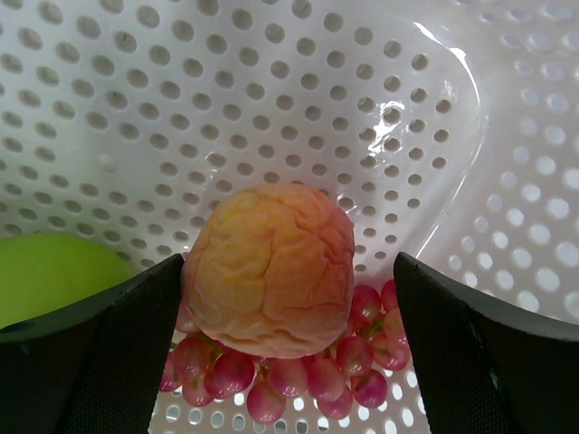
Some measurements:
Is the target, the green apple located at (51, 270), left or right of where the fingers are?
Left
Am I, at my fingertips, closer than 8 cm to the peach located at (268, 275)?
Yes
